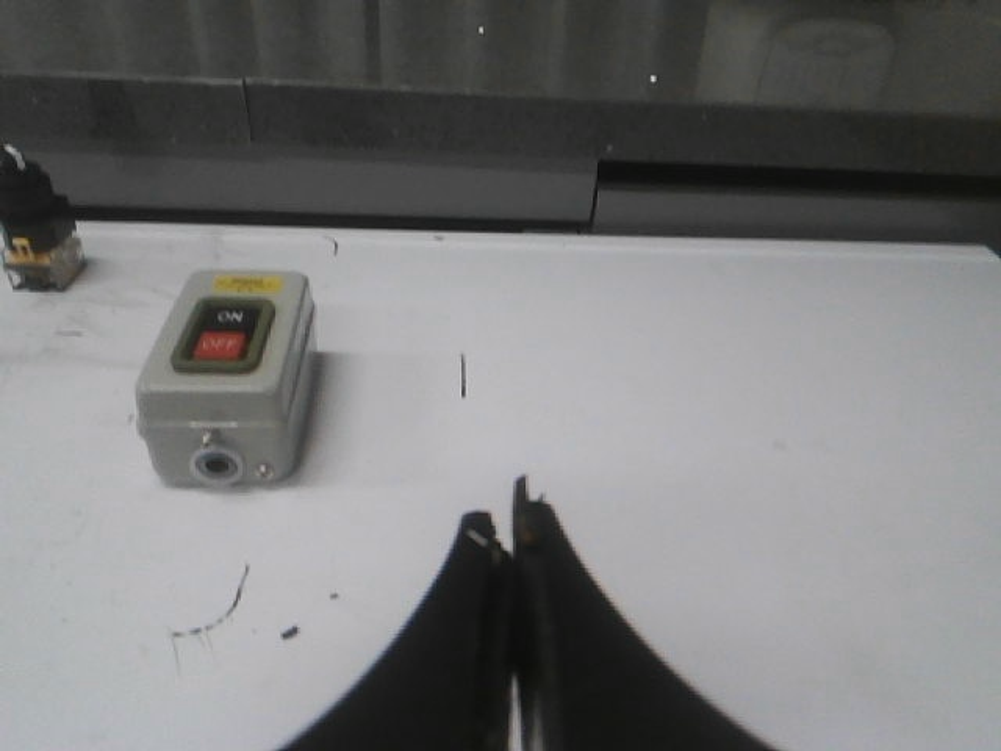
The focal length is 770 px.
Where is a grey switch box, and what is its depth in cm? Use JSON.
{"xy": [227, 376], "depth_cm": 30.3}
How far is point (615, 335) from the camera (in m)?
0.44
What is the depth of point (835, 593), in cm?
29.8
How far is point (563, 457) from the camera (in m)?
0.35
